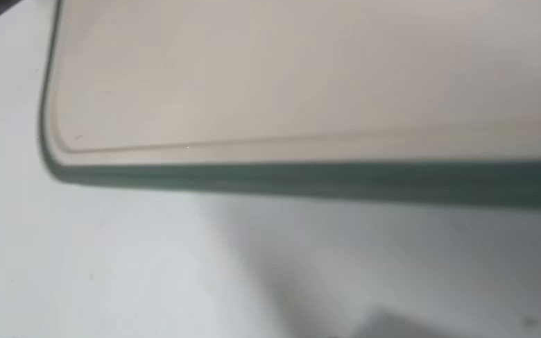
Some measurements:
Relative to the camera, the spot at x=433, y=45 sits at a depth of 4 inches.
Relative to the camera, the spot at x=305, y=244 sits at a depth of 4 inches.
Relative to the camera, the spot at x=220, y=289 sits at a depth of 5 inches.
